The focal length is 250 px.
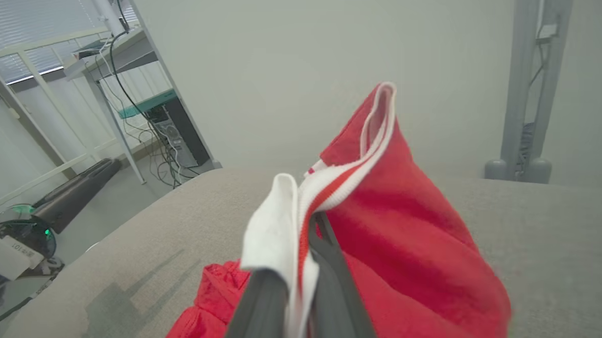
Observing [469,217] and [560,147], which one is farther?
[560,147]

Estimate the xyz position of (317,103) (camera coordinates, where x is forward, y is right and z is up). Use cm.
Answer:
(70.1, 4.3, 17.8)

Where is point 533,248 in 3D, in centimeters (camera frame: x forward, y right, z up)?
(21.1, 20.3, -6.9)

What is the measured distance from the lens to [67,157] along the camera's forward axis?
6.539 feet

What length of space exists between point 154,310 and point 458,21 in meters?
0.657

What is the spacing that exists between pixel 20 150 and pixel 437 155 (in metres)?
2.684

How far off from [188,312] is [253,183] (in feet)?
0.962

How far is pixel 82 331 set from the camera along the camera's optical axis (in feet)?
0.921

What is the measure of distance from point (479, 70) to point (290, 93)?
44.4 centimetres

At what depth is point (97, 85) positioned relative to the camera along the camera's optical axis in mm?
1408

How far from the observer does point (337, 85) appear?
25.42 inches

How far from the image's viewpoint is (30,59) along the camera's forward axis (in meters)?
1.818

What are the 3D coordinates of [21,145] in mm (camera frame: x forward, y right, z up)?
(1771, -2080, 180)

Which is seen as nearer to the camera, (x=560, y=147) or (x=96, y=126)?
(x=560, y=147)

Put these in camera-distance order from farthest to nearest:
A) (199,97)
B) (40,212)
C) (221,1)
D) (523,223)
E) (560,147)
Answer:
(199,97) → (221,1) → (560,147) → (523,223) → (40,212)

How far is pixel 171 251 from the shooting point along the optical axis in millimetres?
367

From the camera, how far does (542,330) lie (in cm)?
15.5

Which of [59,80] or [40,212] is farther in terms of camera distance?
[59,80]

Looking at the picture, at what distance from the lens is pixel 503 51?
453 mm

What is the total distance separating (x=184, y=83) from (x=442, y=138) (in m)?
0.866

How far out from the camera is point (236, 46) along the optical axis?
0.745 metres

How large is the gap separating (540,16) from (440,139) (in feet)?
0.855

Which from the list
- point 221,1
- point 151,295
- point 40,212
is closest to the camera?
point 40,212
